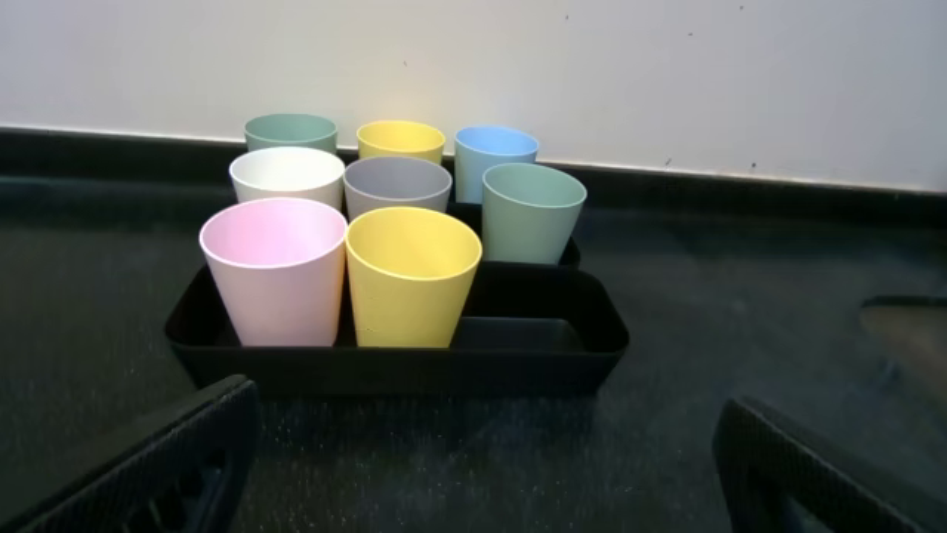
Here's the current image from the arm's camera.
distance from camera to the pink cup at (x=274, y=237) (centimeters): 29
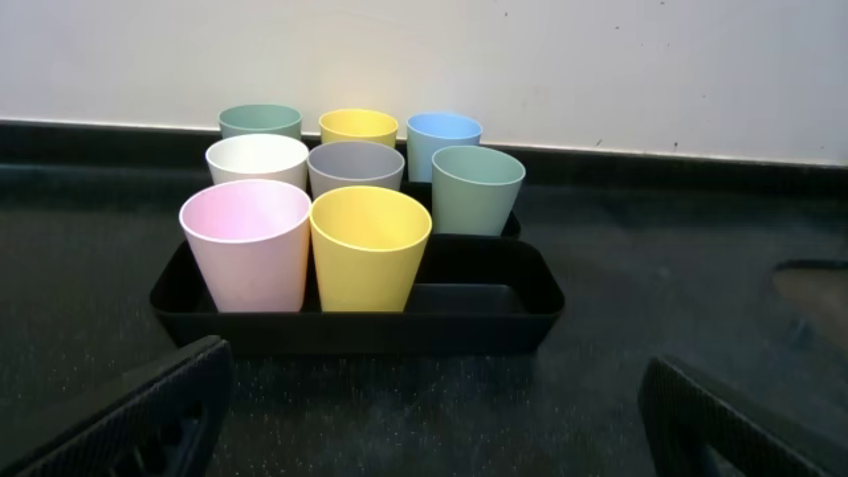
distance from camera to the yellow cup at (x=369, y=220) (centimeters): 31
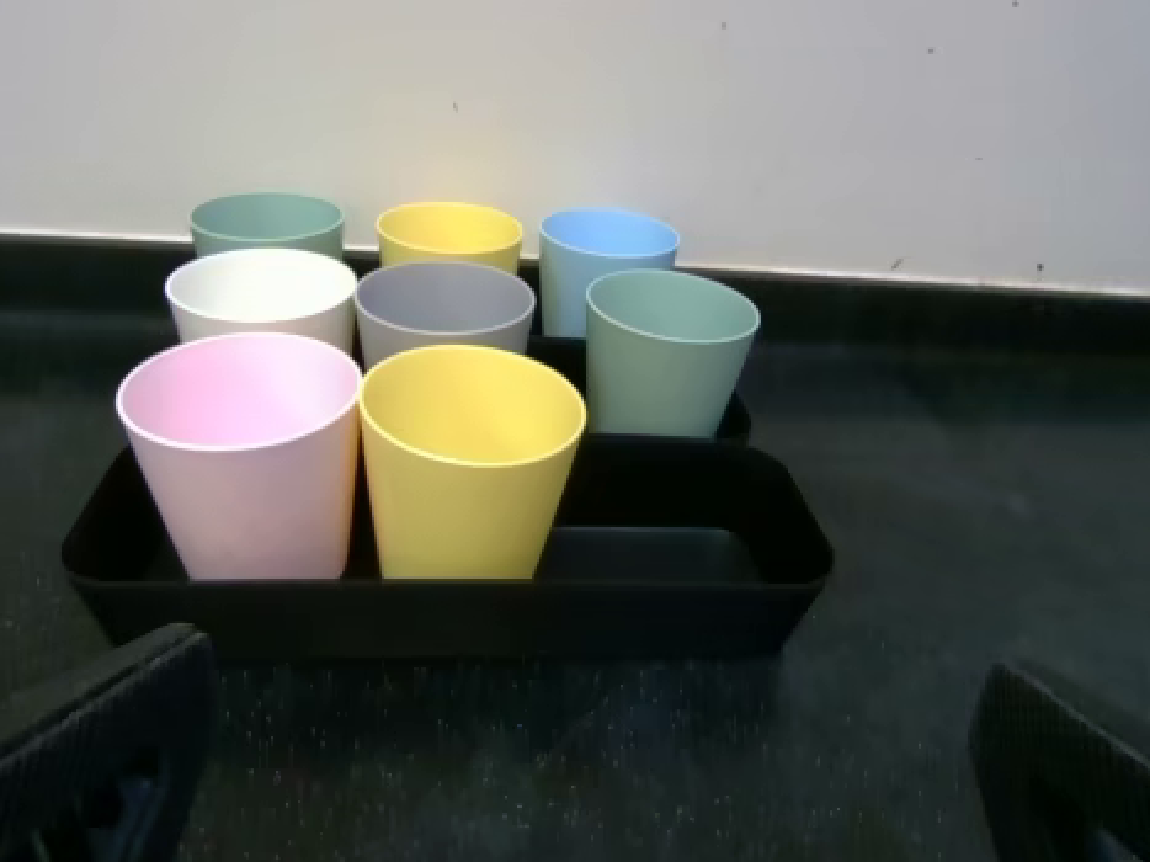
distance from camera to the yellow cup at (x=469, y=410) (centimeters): 31
